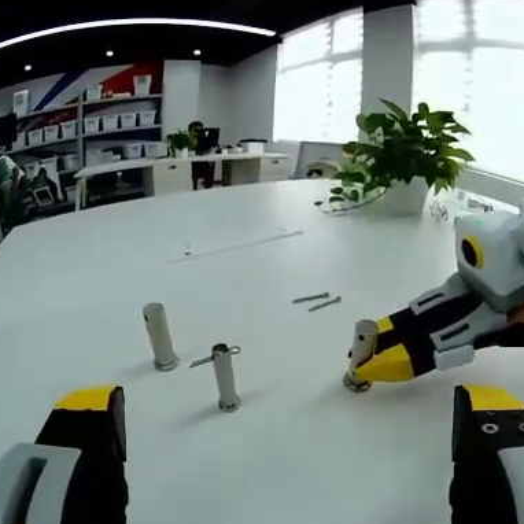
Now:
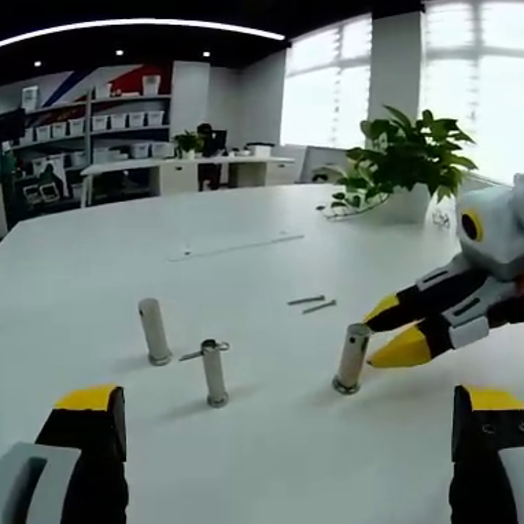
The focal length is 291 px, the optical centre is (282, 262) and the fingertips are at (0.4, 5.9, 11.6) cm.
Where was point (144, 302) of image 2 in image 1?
[149, 307]
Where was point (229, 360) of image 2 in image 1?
[239, 362]
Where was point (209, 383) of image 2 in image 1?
[220, 388]
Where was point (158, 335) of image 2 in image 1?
[163, 340]
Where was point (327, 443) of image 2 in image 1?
[340, 443]
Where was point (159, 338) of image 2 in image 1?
[165, 343]
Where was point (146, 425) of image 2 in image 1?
[153, 431]
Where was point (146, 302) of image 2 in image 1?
[150, 307]
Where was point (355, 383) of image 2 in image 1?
[367, 380]
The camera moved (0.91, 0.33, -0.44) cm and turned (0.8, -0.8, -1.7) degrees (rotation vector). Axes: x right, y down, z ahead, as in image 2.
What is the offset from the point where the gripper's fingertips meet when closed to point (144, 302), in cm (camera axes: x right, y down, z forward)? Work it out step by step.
In image 1: (149, 307)
Lens distortion: too large to triangulate
Depth ≈ 23.6 cm
Right of the camera ≈ -12.3 cm
Down from the camera ≈ 3.6 cm
From the fingertips = (right, down, depth) - fingertips = (-12.3, 3.6, 23.6) - (0.4, 5.9, 11.6) = (-12.7, -2.3, 12.0) cm
Between the fingers? no
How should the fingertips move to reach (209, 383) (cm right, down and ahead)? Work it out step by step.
In image 1: (220, 388)
Lens distortion: too large to triangulate
Depth ≈ 20.7 cm
Right of the camera ≈ -5.7 cm
Down from the camera ≈ 9.4 cm
From the fingertips = (right, down, depth) - fingertips = (-5.7, 9.4, 20.7) - (0.4, 5.9, 11.6) = (-6.1, 3.5, 9.1) cm
Between the fingers? no
